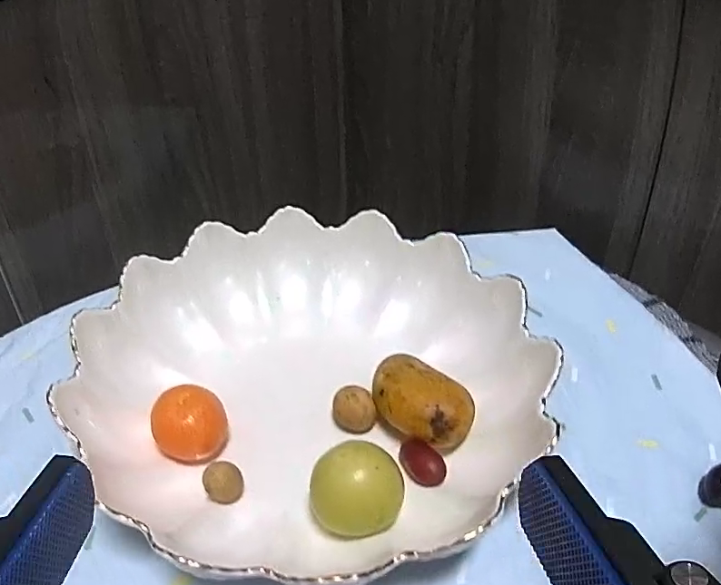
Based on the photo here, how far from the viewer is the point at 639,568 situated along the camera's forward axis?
0.239 feet

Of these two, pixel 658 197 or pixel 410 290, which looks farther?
pixel 658 197

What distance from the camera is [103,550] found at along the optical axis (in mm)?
257

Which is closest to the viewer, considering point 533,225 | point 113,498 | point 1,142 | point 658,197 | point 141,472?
point 113,498

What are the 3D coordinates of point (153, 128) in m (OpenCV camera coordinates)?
(-0.192, -0.157, 0.485)

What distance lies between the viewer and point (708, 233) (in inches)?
17.16

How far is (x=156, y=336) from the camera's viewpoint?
353 millimetres

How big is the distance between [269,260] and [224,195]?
217mm

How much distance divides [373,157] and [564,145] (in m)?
0.256

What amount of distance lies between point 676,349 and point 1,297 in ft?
1.858

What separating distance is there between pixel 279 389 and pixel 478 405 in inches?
5.04

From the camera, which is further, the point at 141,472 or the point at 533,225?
the point at 533,225

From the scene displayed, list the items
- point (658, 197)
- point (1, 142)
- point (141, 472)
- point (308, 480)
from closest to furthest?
point (141, 472) → point (308, 480) → point (1, 142) → point (658, 197)

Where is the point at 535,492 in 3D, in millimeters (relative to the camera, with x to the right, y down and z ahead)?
(36, 40, 105)

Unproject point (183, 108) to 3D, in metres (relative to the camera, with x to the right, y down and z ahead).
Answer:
(-0.168, -0.180, 0.502)

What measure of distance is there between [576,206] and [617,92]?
0.412 ft

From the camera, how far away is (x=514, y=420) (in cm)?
29.7

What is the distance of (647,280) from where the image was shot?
50.3cm

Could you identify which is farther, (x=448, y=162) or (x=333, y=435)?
(x=448, y=162)

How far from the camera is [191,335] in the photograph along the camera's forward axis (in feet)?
1.218

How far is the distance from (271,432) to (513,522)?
0.503ft

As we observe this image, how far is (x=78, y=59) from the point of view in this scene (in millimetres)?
397

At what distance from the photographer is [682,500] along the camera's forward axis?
0.284 m
